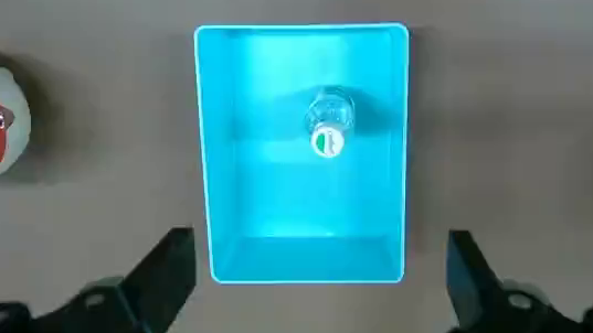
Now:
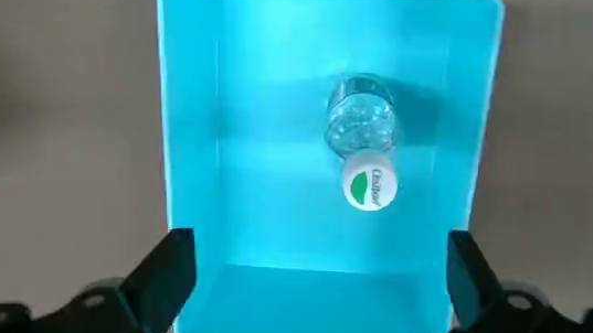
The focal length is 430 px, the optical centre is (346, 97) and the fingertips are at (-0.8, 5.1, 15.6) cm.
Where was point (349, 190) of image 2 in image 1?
[315, 146]
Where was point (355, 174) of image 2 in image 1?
[318, 135]
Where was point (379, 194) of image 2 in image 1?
[333, 146]
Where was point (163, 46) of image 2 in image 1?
[199, 78]
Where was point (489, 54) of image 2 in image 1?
[403, 65]
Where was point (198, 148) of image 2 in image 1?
[222, 146]
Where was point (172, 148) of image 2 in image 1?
[207, 149]
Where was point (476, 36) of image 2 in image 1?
[394, 53]
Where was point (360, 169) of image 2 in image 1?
[320, 131]
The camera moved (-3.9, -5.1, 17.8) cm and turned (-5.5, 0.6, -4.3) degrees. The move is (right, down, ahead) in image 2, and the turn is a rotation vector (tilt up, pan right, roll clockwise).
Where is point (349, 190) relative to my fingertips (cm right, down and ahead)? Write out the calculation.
Match in image 1: (315, 146)
Lens distortion: small
With the camera's turn undone = (315, 146) rotated by (5.5, -0.6, 4.3) degrees = (309, 102)
Parallax in y = 102 - 190 = -88 px
Pixels from centre = 102 - 97 = 5 px
Depth = (focal length × move down - pixels from centre × move ahead) / parallax = (430 × (-5.1) - 5 × 17.8) / (-88) = (-2193 - 89) / (-88) = -2282 / (-88) = 25.9 cm
Right of the camera = (x - centre x) × depth / focal length = (349 - 346) × 25.9 / 430 = 0.2 cm
Down from the camera = (y - centre y) × depth / focal length = (190 - 97) × 25.9 / 430 = 5.6 cm
Offset = (right, down, depth) - fingertips = (0.2, 5.6, 25.9) - (-0.8, 5.1, 15.6) = (1.0, 0.5, 10.3) cm
If I closed now, would that point be between the fingertips? no
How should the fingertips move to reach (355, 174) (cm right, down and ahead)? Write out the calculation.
Match in image 1: (318, 135)
Lens distortion: small
With the camera's turn undone = (318, 135) rotated by (5.5, -0.6, 4.3) degrees = (312, 91)
Parallax in y = 91 - 174 = -83 px
Pixels from centre = 91 - 97 = -6 px
Depth = (focal length × move down - pixels from centre × move ahead) / parallax = (430 × (-5.1) - (-6) × 17.8) / (-83) = (-2193 - (-106.8)) / (-83) = -2086.2 / (-83) = 25.1 cm
Right of the camera = (x - centre x) × depth / focal length = (355 - 346) × 25.1 / 430 = 0.5 cm
Down from the camera = (y - centre y) × depth / focal length = (174 - 97) × 25.1 / 430 = 4.5 cm
Offset = (right, down, depth) - fingertips = (0.5, 4.5, 25.1) - (-0.8, 5.1, 15.6) = (1.3, -0.6, 9.5) cm
If I closed now, would that point be between the fingertips? no
